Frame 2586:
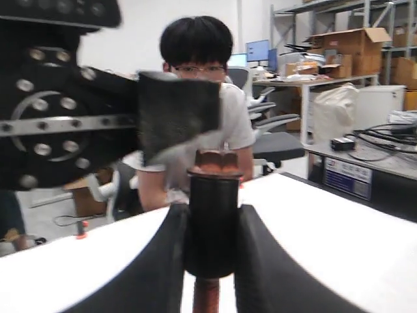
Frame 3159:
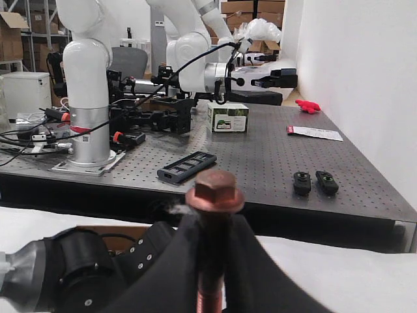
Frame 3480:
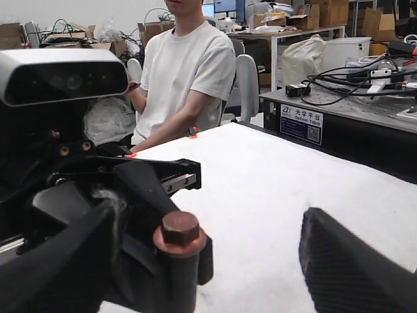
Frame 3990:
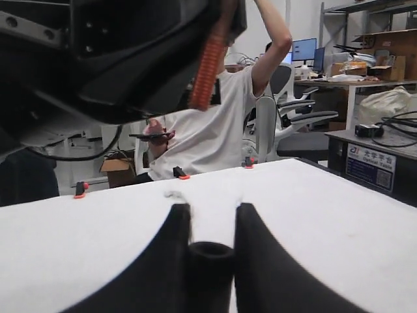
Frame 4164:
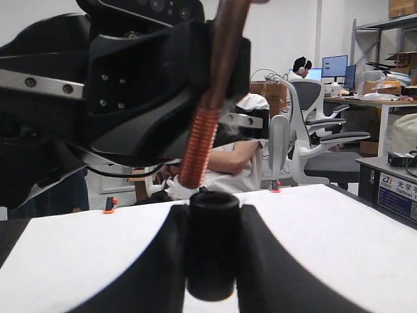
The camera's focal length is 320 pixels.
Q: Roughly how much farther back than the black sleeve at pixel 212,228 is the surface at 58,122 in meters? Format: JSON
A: {"estimate_m": 0.046}
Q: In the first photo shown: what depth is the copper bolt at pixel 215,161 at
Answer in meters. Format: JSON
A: {"estimate_m": 0.110}
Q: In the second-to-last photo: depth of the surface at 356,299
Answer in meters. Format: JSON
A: {"estimate_m": 0.292}
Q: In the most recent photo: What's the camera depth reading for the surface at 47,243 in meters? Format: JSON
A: {"estimate_m": 0.471}
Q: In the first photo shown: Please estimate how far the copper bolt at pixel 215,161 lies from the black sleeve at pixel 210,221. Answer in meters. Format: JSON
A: {"estimate_m": 0.020}
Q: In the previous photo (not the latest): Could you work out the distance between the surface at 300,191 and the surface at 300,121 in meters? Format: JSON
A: {"estimate_m": 1.320}
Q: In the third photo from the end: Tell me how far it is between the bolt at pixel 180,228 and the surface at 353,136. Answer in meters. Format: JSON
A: {"estimate_m": 0.537}
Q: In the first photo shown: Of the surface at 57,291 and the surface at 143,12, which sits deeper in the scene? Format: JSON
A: {"estimate": "surface at 143,12"}
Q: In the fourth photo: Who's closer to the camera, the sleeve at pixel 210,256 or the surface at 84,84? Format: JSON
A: {"estimate": "sleeve at pixel 210,256"}
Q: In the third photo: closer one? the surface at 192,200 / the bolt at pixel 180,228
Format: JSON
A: {"estimate": "bolt at pixel 180,228"}
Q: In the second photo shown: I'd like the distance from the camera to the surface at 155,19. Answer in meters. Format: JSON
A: {"estimate_m": 5.526}
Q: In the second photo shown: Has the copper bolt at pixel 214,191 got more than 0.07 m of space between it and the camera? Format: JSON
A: {"estimate": true}
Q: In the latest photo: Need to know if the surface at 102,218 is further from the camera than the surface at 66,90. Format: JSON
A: {"estimate": true}
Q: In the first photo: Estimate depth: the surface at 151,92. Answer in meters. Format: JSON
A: {"estimate_m": 0.138}
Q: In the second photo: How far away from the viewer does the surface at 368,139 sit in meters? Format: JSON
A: {"estimate_m": 1.054}
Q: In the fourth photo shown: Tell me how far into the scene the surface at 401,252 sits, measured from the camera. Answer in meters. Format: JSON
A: {"estimate_m": 0.362}
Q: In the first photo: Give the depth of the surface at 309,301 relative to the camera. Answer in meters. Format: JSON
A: {"estimate_m": 0.064}
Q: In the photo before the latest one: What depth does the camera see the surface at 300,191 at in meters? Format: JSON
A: {"estimate_m": 0.546}
